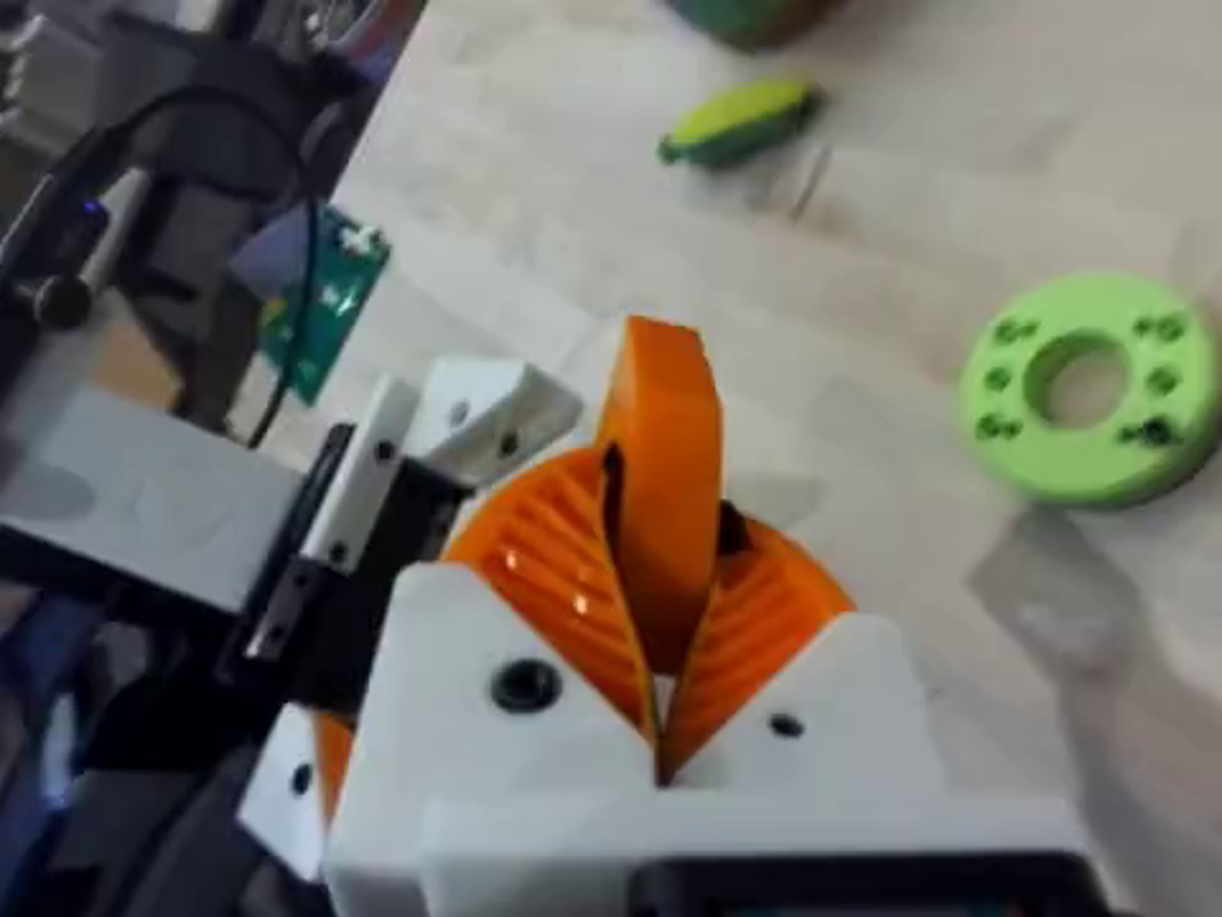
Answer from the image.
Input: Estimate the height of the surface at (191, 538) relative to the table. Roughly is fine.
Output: 214mm
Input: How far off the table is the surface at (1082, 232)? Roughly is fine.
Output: 0mm
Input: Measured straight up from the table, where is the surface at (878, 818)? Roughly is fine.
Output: 256mm
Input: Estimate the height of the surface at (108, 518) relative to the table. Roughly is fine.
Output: 239mm
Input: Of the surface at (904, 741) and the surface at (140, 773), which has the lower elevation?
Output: the surface at (140, 773)
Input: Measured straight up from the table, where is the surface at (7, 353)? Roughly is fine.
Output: 282mm
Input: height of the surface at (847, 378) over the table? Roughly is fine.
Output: 0mm
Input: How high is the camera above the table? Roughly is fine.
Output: 342mm
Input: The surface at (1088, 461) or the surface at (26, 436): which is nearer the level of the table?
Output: the surface at (1088, 461)
